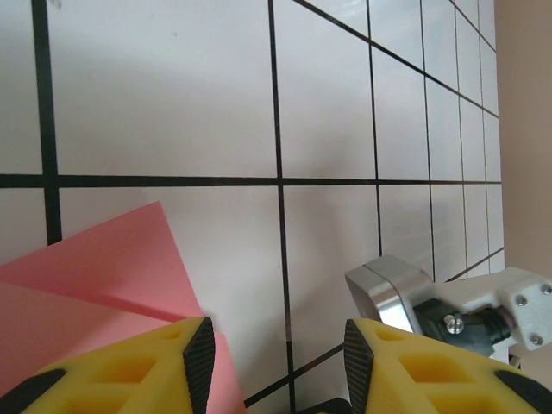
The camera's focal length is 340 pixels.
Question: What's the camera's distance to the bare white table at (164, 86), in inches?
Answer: about 5.1 inches

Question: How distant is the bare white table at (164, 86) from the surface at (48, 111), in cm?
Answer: about 4.1 centimeters

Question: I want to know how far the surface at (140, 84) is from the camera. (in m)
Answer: about 0.122 meters

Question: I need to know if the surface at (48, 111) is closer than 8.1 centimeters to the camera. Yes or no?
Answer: no

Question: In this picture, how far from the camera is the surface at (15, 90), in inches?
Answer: about 3.8 inches

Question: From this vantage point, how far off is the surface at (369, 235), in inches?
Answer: about 9.2 inches

